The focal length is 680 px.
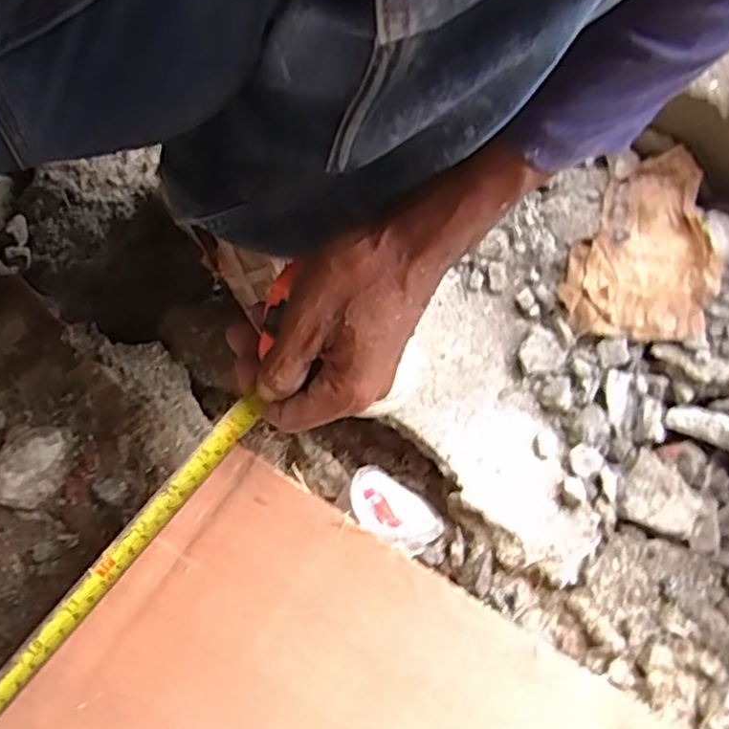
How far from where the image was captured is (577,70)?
0.290 metres

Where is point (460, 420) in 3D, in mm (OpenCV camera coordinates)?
(75, 46, 536)

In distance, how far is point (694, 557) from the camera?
51.6 cm

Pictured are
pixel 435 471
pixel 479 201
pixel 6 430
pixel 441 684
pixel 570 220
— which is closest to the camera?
pixel 479 201

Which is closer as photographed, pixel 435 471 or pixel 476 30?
pixel 476 30

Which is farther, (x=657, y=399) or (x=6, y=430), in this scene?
(x=657, y=399)

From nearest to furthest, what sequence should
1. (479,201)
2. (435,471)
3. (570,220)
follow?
(479,201) < (435,471) < (570,220)

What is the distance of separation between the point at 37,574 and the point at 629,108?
0.422 m

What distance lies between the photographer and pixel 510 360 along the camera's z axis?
0.579 m

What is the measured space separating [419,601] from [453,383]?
21.8 centimetres

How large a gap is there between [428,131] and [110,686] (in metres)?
0.321

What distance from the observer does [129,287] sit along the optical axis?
22.08 inches

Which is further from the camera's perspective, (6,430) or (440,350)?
(440,350)

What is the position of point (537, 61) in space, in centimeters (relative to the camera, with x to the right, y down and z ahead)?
(5.7, -9.8, 23.9)

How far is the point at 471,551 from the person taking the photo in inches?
19.97

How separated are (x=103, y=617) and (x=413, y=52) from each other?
313 millimetres

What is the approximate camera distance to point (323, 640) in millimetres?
364

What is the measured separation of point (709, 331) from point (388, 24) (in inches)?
18.11

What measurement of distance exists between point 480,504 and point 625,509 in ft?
0.397

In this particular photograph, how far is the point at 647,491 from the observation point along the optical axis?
0.534 m

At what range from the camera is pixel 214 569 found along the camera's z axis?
37.7 centimetres

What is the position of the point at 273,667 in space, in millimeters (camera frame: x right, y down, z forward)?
(-50, 165, 356)

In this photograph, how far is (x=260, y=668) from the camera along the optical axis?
35.6 cm
